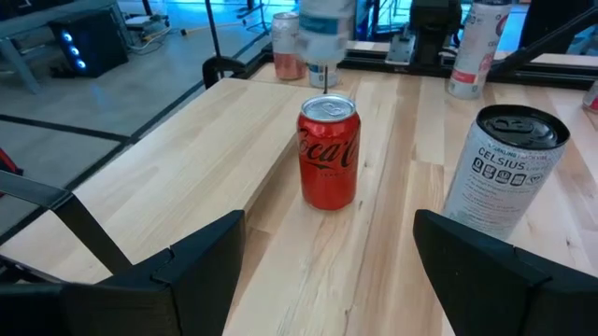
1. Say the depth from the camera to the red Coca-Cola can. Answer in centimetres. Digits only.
30.6
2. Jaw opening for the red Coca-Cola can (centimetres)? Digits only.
6.2
